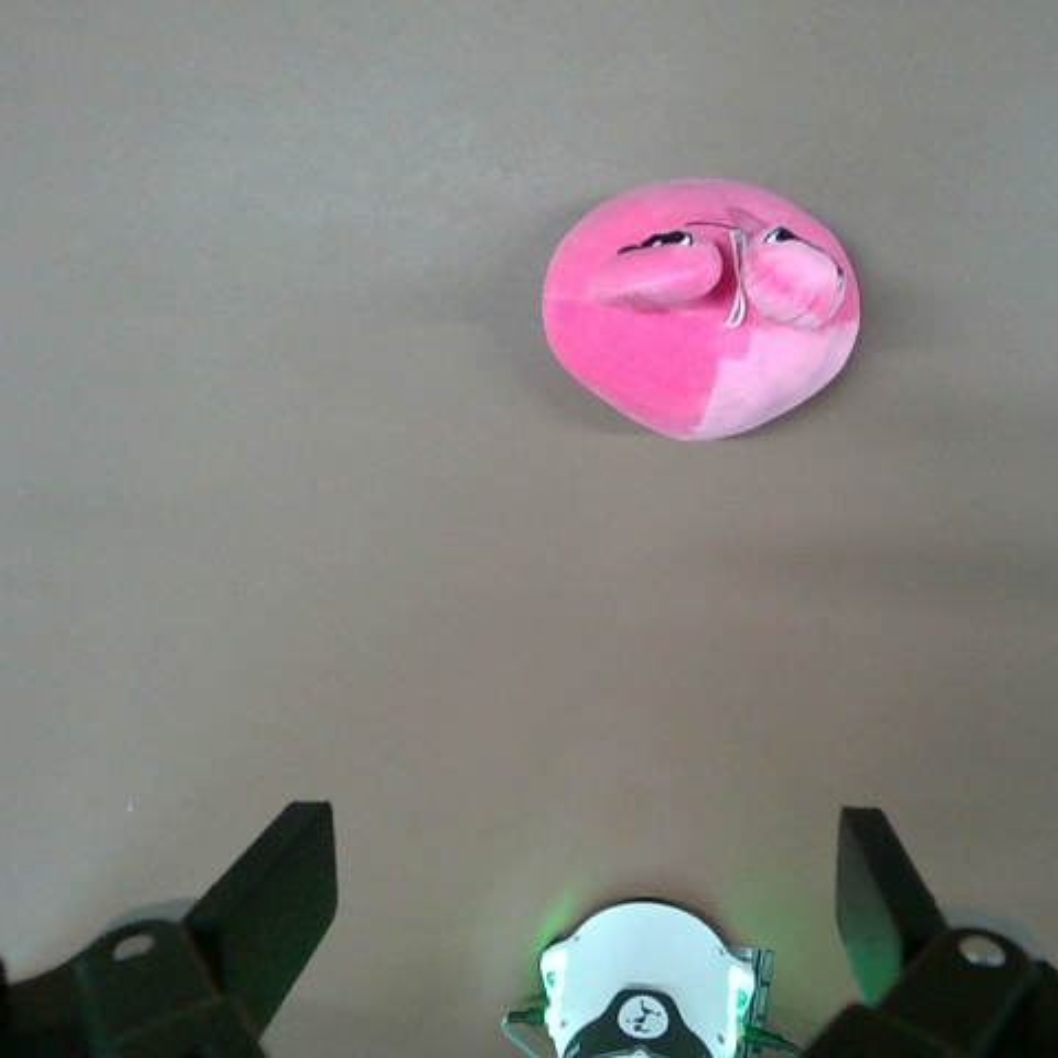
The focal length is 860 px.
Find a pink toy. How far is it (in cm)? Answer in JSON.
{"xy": [702, 303], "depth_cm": 42.1}
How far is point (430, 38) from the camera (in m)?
0.524
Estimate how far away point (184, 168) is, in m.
0.561
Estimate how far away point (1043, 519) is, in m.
0.584
